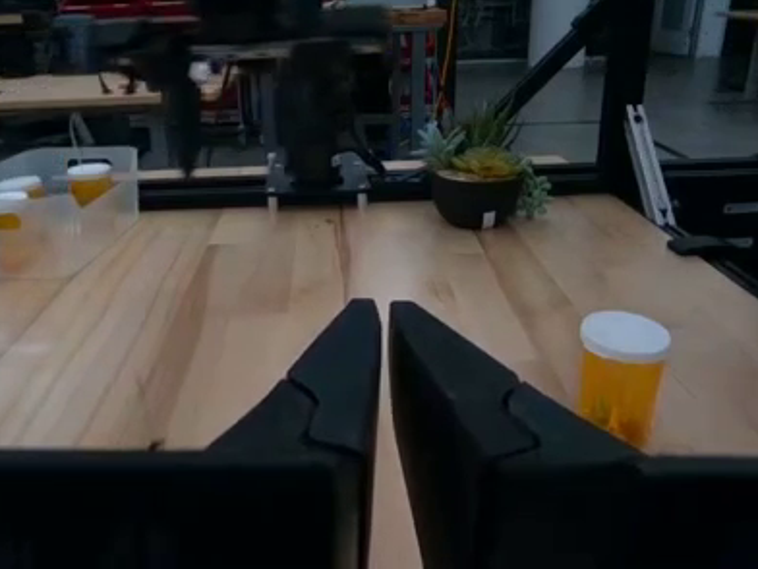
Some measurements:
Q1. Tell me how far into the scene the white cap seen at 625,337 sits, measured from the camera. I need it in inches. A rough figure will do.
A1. 13 inches

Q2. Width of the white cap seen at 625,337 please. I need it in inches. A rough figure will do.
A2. 2 inches

